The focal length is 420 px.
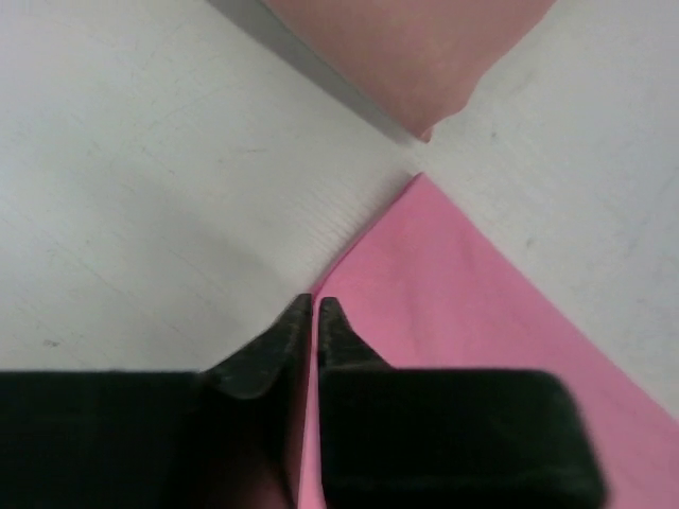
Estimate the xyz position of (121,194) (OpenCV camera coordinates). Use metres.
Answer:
(-0.110, -0.033, 0.217)

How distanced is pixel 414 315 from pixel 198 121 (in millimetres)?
156

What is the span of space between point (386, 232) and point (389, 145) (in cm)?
4.8

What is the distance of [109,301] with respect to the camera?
0.218 metres

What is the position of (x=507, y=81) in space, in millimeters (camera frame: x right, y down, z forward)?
(100, -100, 234)

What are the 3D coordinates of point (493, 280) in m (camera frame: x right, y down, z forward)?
(0.092, 0.013, 0.236)

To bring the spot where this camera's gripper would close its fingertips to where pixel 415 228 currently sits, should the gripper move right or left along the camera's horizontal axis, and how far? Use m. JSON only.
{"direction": "right", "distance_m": 0.051}

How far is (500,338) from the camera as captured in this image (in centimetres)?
23.8

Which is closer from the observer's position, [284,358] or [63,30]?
[284,358]

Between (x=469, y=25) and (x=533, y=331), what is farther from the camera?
(x=533, y=331)

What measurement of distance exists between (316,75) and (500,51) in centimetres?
9.3

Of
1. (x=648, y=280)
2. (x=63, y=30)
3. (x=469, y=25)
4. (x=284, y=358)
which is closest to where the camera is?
(x=284, y=358)

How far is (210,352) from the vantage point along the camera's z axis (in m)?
0.223

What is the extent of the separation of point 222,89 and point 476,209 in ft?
0.504

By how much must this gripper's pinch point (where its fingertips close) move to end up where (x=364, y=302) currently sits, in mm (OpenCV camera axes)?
(23, 8, 80)

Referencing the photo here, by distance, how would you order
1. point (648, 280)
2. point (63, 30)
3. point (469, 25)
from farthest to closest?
point (648, 280) > point (63, 30) > point (469, 25)

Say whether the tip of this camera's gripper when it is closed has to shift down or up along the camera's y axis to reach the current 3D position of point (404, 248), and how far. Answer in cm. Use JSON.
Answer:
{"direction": "up", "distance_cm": 2.2}

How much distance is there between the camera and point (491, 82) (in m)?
0.233

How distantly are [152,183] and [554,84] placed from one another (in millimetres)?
231

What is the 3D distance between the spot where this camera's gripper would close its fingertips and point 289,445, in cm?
7.6

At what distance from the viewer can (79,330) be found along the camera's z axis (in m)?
0.217

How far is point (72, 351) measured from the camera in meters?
0.217

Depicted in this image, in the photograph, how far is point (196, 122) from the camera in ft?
0.719

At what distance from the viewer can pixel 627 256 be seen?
9.61 inches

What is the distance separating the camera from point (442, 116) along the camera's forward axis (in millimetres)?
196

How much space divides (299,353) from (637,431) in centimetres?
25.8

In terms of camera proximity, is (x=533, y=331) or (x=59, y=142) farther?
(x=533, y=331)
